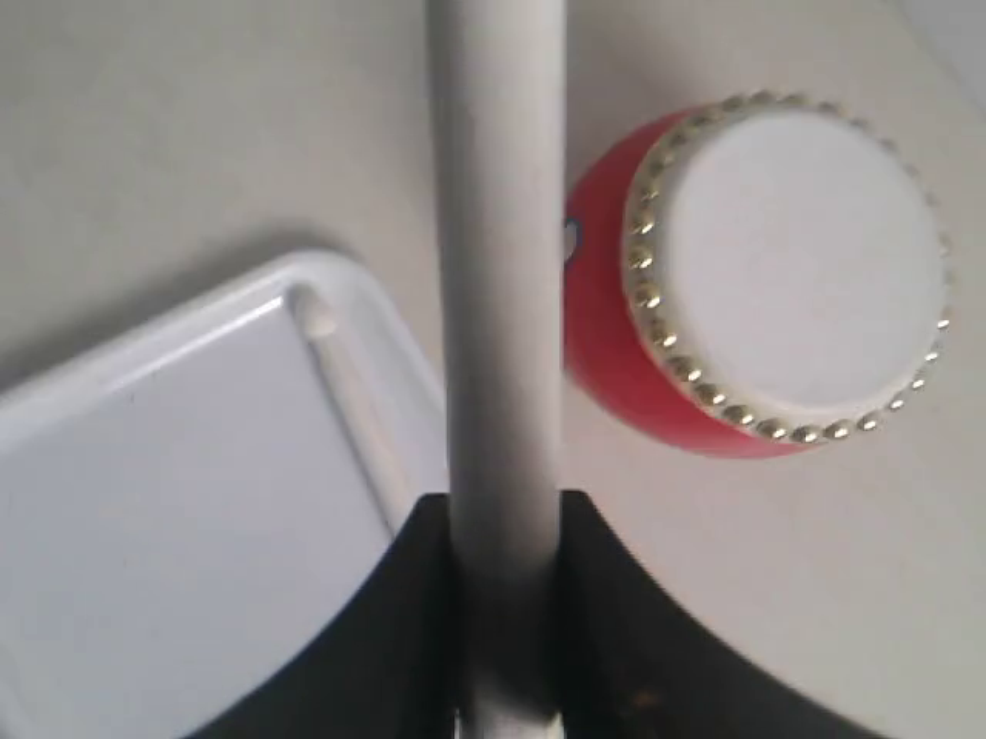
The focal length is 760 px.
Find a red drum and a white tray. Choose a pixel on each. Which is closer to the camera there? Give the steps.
Red drum: pixel (758, 296), depth ≈ 24.9 cm
White tray: pixel (213, 473), depth ≈ 29.4 cm
Depths: 24.9 < 29.4
Closer to the camera: red drum
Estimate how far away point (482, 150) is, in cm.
7.4
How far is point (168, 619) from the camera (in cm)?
28.5
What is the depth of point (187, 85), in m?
0.30
